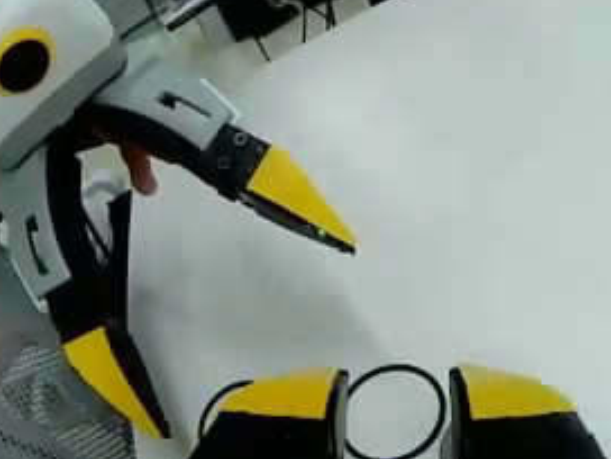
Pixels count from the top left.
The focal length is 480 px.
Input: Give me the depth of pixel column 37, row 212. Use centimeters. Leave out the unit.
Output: 17.6
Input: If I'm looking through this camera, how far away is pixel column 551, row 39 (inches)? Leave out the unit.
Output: 12.1
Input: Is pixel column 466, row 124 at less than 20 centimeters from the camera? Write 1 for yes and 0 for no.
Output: 0
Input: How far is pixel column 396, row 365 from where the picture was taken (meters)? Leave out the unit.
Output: 0.188
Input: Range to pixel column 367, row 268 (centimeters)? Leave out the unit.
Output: 23.5
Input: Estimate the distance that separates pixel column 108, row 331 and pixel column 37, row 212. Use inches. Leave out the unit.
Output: 2.3
